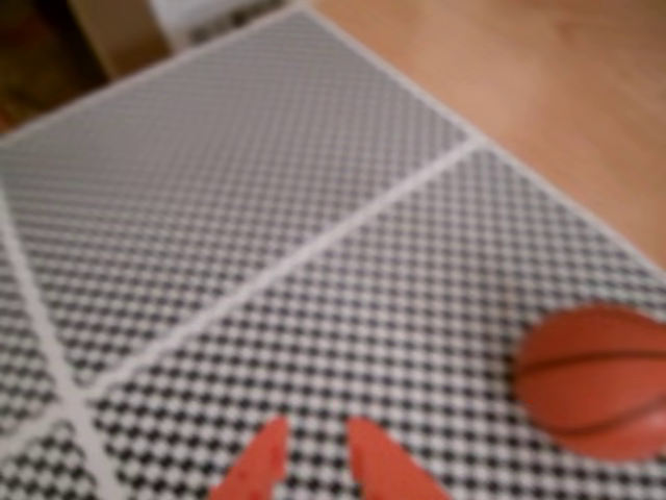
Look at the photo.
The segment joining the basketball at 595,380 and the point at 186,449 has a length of 0.160 m.
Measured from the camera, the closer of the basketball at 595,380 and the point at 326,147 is the basketball at 595,380.
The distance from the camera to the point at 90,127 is 0.244 m.
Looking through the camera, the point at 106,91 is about 0.261 m away.
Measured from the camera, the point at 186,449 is 0.159 m away.
